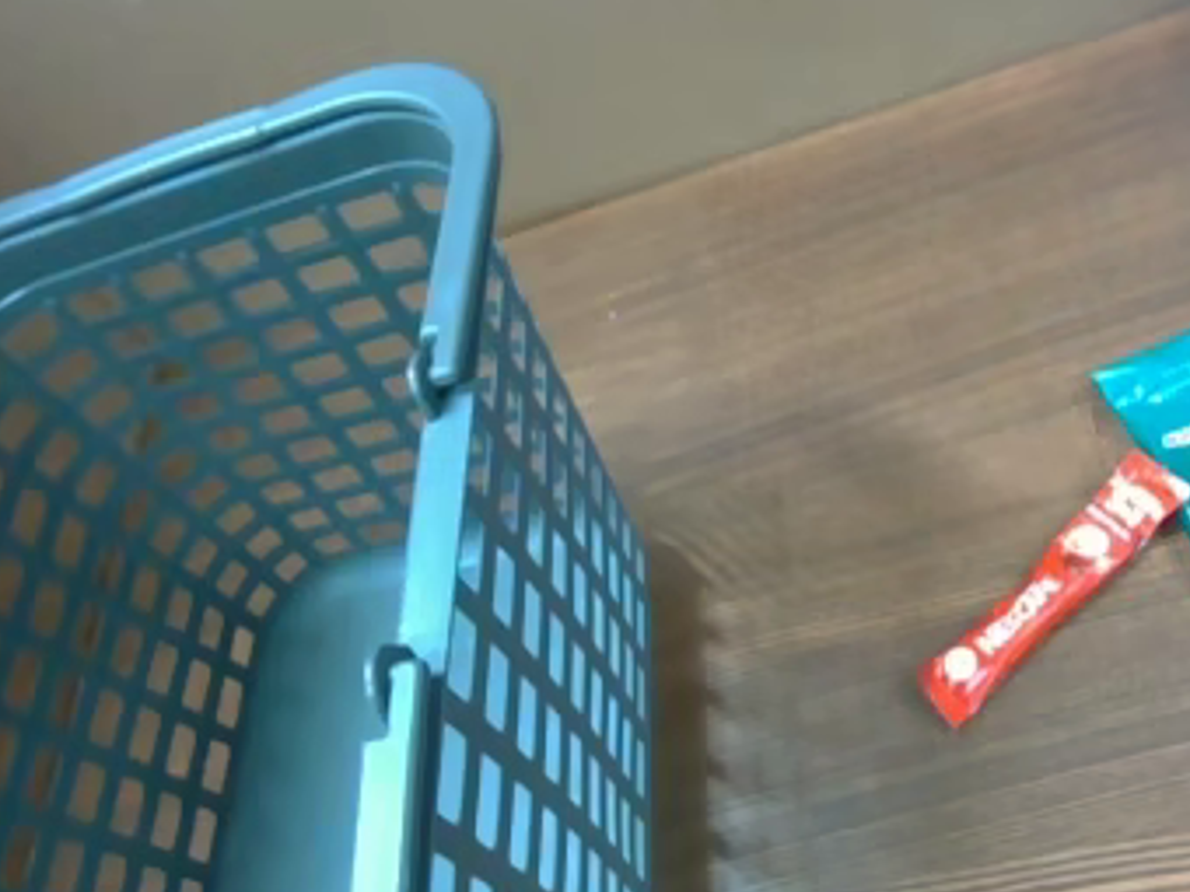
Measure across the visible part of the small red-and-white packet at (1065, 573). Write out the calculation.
True span: about 15.5 cm
Opposite edges: (935, 708), (1166, 469)
Span in pixels = sqrt((1166 - 935)^2 + (708 - 469)^2) = 332 px
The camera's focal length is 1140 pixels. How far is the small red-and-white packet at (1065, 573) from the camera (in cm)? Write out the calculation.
Distance = focal length * true span / span in pixels = 1140 * 15.5 / 332 = 53.2 cm
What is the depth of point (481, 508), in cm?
34.8
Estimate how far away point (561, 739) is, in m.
0.39
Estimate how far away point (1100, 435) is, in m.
0.56
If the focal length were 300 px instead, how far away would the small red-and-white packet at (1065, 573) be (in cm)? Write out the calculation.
Distance = focal length * true span / span in pixels = 300 * 15.5 / 332 = 14.0 cm
